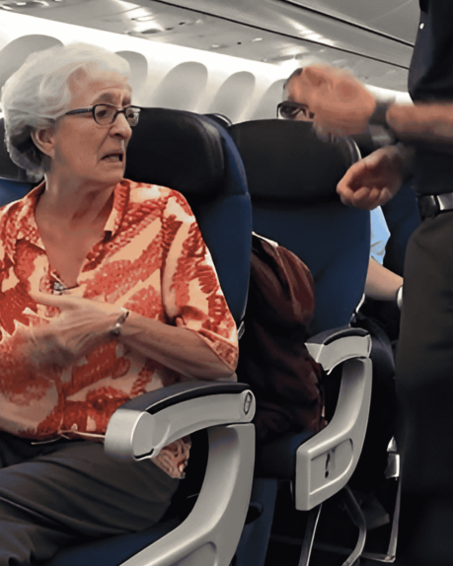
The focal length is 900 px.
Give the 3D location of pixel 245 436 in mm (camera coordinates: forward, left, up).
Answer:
(1824, -38, -307)

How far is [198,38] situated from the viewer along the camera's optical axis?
6.66 m

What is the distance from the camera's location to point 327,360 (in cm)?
231

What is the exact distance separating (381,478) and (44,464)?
1850mm

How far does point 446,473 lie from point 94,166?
38.0 inches

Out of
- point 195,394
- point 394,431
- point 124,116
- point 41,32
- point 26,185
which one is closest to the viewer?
point 195,394

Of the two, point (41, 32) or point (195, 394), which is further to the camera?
point (41, 32)

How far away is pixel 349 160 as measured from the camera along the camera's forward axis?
8.75 feet

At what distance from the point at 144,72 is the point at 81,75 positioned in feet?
18.1

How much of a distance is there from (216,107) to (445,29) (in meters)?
7.83

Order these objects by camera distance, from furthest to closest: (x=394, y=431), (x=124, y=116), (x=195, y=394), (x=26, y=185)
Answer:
(x=394, y=431) > (x=26, y=185) > (x=124, y=116) > (x=195, y=394)

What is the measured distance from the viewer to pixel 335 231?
8.85ft

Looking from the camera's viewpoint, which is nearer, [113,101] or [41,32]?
[113,101]

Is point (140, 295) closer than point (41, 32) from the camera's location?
Yes

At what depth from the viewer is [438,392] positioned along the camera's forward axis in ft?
5.43

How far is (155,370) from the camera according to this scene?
72.3 inches

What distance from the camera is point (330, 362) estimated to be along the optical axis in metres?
2.33

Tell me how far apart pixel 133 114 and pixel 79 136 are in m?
0.15

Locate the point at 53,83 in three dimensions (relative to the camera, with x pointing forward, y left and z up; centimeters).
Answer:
(200, 39, 45)

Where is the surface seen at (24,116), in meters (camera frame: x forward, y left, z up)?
(2.03, 0.46, 0.38)

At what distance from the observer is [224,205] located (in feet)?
6.89

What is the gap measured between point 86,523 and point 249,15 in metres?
4.89

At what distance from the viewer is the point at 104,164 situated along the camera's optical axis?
6.43 ft
